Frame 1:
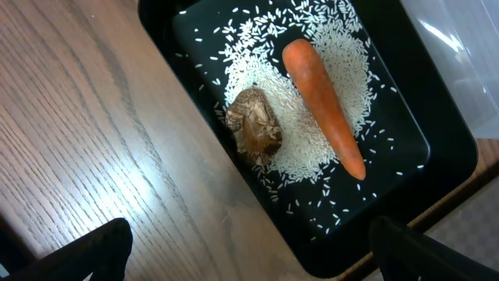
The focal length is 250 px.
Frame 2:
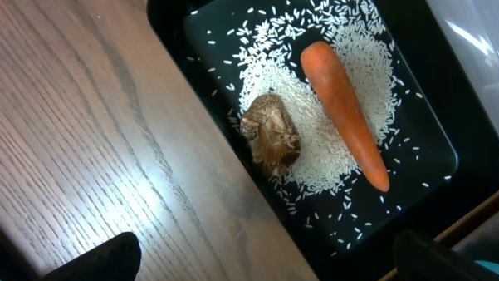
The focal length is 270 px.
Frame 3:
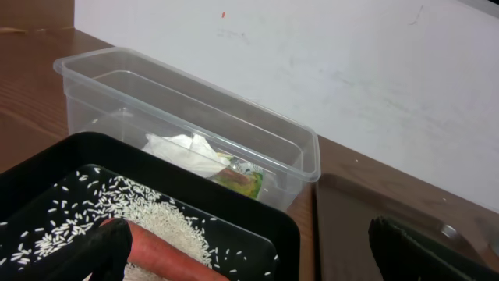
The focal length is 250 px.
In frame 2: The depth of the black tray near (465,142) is 0.24m.
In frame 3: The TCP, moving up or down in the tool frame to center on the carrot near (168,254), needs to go 0.11m down.
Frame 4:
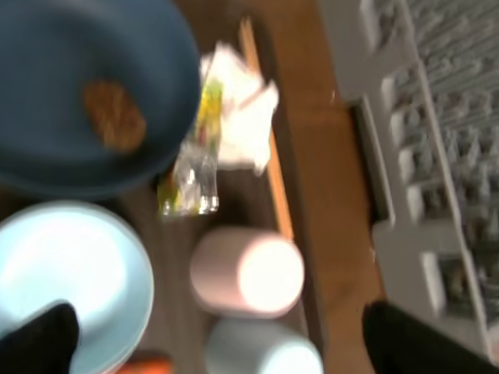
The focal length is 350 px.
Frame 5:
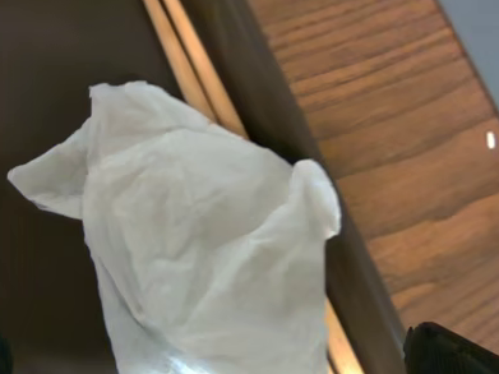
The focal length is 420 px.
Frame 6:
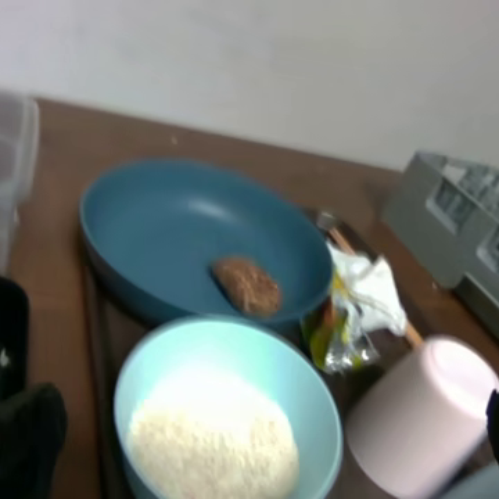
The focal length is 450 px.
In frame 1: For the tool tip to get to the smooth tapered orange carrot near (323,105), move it 0.06m right, 0.00m up and 0.14m forward.
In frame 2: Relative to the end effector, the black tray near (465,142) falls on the right.
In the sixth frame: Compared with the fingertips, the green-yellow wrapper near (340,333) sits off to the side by 0.04m right.
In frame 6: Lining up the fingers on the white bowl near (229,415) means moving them 0.03m left and 0.13m down.
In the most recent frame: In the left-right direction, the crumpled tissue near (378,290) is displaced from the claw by 0.09m right.
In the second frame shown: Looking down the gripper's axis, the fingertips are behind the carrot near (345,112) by 0.14m.
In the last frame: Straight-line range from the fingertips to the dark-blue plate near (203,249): 0.31m.
